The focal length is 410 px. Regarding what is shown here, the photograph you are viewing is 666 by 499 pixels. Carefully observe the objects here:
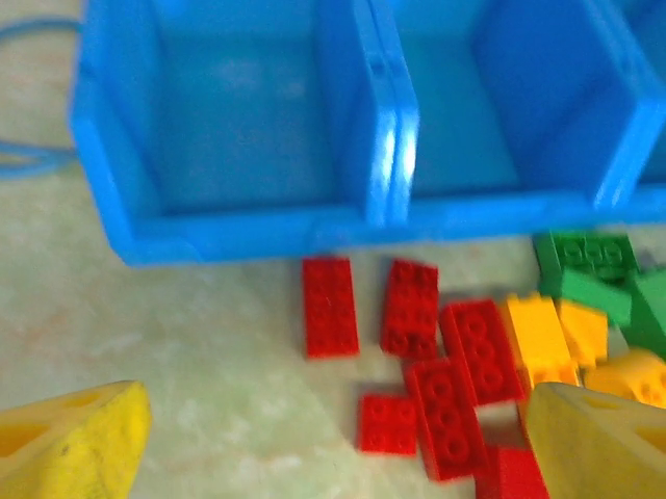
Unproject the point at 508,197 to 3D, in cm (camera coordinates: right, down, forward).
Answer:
(11.1, -3.3, 25.7)

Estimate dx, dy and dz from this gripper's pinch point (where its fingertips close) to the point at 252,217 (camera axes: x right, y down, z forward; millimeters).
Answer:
(-47, -48, 138)

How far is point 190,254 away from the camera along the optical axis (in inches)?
9.46

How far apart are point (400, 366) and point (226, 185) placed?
0.175 m

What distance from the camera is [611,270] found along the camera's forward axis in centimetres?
28.9

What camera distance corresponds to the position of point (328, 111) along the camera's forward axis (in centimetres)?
32.0

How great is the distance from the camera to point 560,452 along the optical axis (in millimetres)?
81

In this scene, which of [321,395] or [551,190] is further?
[551,190]

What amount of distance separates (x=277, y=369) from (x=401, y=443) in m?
0.084

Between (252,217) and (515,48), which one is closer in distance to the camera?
(252,217)

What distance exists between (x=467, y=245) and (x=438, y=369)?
0.103m

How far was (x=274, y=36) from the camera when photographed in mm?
361

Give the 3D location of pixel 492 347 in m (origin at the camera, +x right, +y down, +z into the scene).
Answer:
(0.099, 0.061, 0.252)

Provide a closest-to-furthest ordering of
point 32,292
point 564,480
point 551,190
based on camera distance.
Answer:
point 564,480, point 32,292, point 551,190

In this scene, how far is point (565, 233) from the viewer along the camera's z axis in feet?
0.960

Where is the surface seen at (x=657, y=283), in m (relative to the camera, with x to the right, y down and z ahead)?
(0.221, 0.023, 0.276)

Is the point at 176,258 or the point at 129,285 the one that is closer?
the point at 176,258

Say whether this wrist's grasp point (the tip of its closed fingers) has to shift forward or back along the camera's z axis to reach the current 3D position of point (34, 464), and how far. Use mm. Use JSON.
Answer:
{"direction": "back", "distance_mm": 35}

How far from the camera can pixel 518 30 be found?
1.071 ft

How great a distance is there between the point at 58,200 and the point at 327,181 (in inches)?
7.41

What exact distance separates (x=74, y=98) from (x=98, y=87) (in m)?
0.012

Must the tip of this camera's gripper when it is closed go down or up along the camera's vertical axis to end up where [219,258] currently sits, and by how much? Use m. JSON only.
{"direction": "up", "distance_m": 0.024}

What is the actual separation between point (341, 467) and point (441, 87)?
0.313 metres

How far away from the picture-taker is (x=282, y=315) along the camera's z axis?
0.268 m

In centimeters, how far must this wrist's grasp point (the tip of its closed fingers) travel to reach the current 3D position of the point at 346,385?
16.9

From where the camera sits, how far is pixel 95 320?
251 millimetres

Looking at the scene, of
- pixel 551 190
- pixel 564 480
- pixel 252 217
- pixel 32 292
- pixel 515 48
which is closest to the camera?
pixel 564 480
